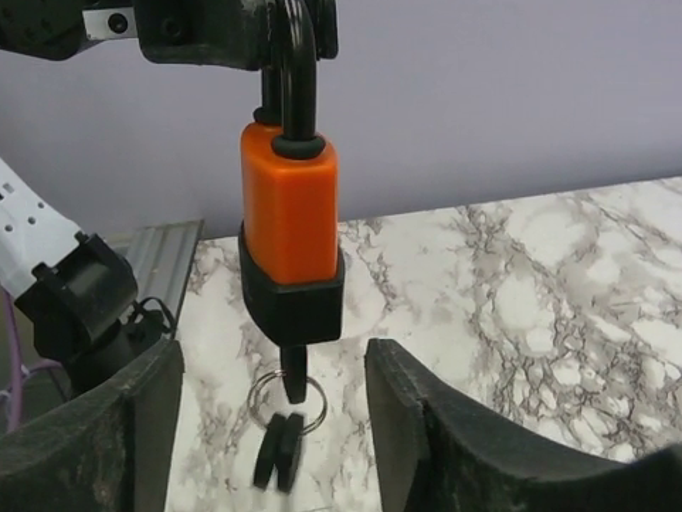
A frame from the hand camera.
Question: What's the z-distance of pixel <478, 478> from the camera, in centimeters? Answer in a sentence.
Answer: From where the picture was taken, pixel <478, 478> is about 6.5 centimeters away.

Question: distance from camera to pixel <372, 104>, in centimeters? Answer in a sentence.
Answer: Relative to the camera, pixel <372, 104> sits at a depth of 67.5 centimeters.

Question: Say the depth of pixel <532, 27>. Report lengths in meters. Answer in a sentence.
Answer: Pixel <532, 27> is at a depth of 0.636 meters.

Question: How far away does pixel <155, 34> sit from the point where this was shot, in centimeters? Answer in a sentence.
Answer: The estimated depth of pixel <155, 34> from the camera is 16.7 centimeters.

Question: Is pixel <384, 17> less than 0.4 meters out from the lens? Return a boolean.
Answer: False

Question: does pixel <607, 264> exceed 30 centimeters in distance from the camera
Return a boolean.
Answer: True

